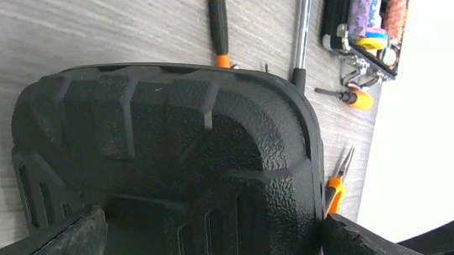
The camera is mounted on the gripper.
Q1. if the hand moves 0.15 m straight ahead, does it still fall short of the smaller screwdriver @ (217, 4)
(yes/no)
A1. Yes.

